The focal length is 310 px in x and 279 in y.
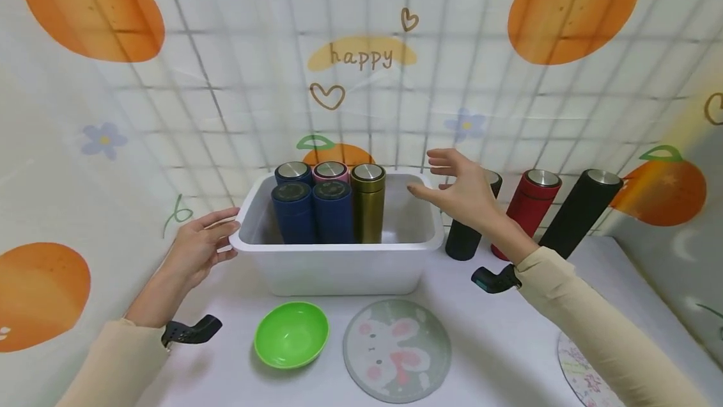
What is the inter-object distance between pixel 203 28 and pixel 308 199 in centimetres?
29.9

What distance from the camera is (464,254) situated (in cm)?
65.5

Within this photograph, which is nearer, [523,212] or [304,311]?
[304,311]

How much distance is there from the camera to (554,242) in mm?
635

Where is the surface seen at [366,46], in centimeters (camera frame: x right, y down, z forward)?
(0.8, -25.3, 44.2)

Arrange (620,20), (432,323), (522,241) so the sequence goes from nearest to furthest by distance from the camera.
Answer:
1. (522,241)
2. (620,20)
3. (432,323)

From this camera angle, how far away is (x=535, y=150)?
1.752ft

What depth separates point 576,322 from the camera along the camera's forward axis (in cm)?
31.7

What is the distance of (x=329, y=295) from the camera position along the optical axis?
572 mm

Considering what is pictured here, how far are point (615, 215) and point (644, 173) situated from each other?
123 millimetres

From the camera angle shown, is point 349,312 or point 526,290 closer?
point 526,290

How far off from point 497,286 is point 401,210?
310 millimetres

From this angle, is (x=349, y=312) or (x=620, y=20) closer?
(x=620, y=20)

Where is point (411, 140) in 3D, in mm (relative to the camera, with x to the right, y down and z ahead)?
(93, -130, 562)

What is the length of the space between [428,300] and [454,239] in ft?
0.532

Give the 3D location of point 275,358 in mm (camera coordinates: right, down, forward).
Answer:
(-125, 253, 461)

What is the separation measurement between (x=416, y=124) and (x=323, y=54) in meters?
0.197

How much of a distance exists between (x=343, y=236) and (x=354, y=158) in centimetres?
16.7

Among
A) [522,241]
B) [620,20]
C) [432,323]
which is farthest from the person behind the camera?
[432,323]

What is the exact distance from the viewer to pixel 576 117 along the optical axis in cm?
48.4

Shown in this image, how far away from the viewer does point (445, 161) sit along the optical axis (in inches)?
17.00

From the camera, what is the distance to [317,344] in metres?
0.476

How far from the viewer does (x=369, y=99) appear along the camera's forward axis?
50.6 centimetres
